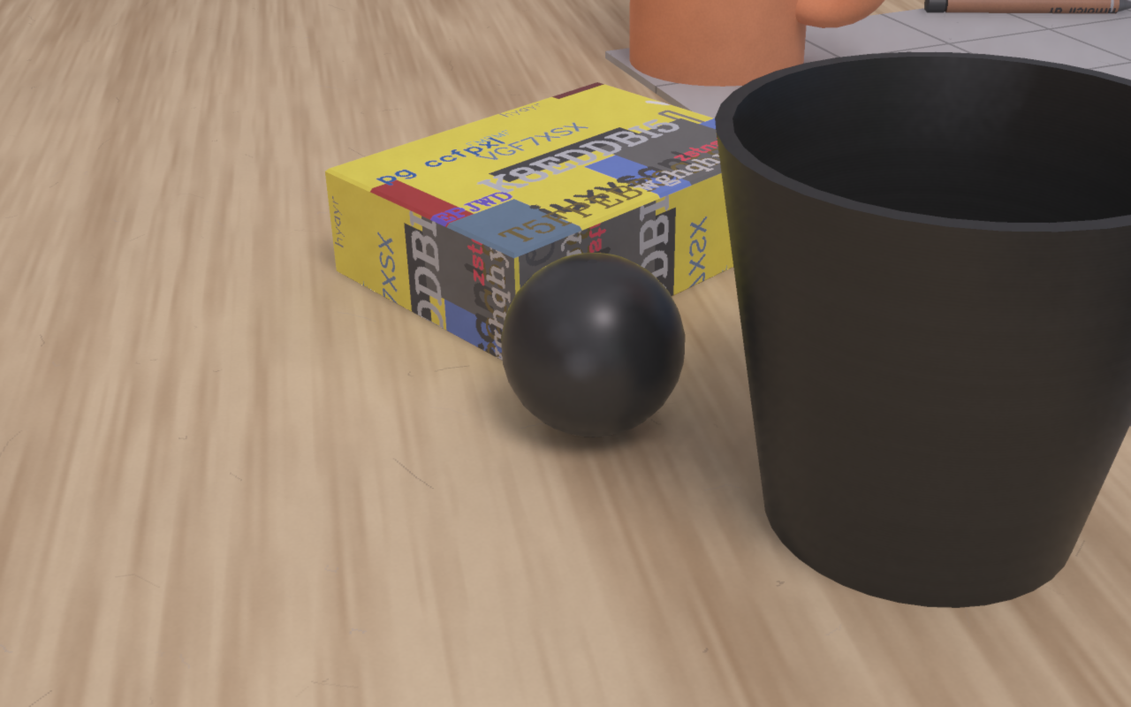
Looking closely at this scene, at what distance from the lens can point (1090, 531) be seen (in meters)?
0.248

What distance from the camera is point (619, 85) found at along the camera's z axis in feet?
1.587

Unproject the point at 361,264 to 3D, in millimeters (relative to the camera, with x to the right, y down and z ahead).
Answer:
(-53, -23, 339)

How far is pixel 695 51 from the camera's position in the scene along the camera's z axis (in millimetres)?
467

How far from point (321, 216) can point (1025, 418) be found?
237mm

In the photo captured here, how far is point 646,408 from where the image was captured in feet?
0.869

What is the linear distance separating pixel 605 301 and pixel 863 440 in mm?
65

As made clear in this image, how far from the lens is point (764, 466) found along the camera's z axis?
0.796 feet

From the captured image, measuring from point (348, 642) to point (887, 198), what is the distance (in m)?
0.134

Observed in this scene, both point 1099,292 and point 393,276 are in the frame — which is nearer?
point 1099,292

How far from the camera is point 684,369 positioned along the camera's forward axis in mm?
303

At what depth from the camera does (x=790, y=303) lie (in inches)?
8.20

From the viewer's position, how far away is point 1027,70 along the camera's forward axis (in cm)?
24.6

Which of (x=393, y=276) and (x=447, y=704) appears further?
(x=393, y=276)

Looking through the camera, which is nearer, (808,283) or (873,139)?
(808,283)

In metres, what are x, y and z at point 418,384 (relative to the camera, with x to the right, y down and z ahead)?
(-0.034, 0.007, 0.299)

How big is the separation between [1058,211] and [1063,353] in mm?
63
